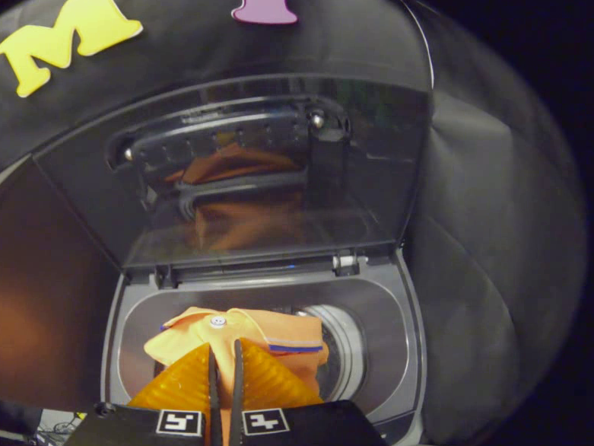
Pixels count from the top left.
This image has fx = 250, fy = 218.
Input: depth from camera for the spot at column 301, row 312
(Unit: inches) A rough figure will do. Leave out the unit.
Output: 13
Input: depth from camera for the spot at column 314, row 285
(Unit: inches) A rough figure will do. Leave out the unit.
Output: 11
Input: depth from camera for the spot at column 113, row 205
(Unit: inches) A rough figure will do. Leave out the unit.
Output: 7
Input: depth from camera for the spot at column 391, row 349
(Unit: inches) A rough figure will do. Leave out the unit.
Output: 10
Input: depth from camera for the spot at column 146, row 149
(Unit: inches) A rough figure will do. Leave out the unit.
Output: 6
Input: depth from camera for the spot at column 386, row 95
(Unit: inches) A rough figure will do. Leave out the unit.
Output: 7
